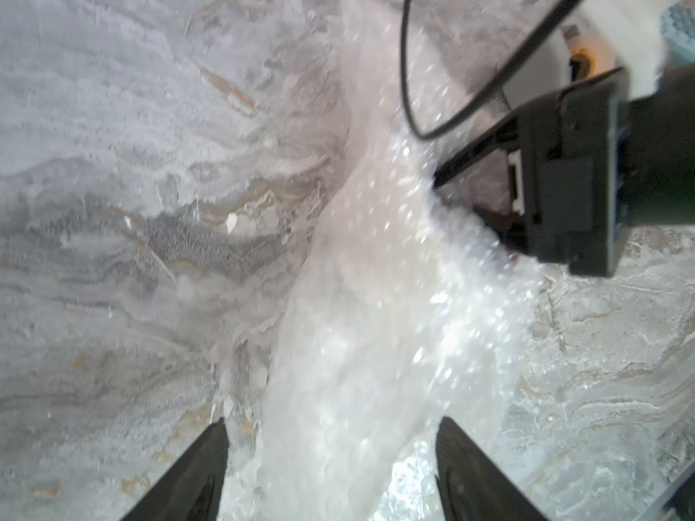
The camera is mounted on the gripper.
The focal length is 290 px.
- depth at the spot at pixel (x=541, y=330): 10.2 in
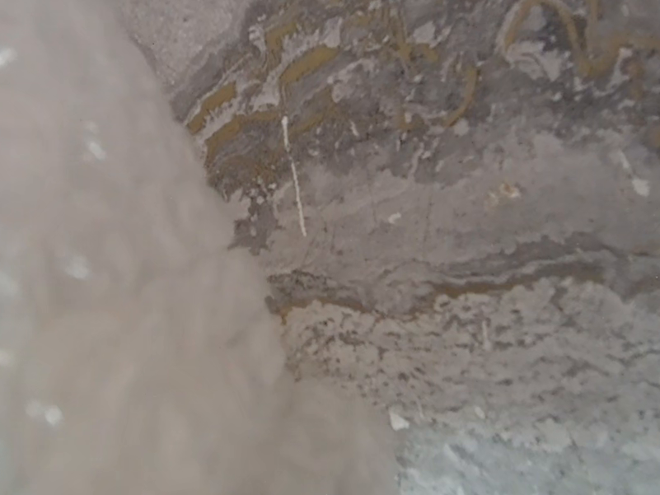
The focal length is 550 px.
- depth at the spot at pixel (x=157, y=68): 5.1 in
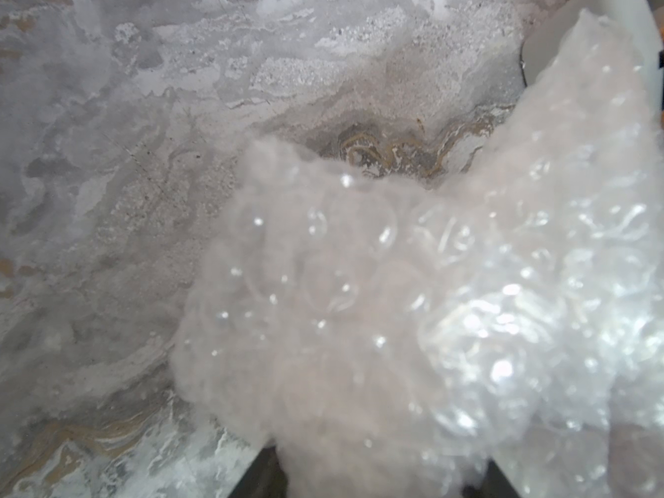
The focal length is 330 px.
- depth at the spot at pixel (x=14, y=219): 5.5 in
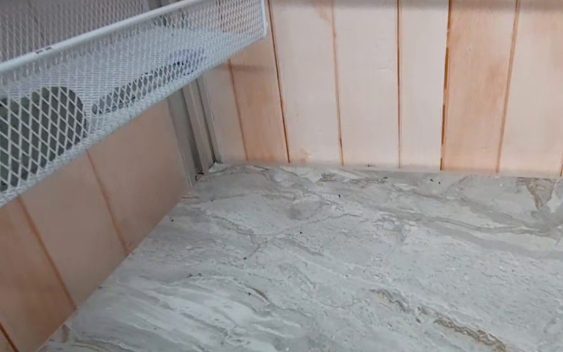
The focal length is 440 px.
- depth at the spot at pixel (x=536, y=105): 16.0 in
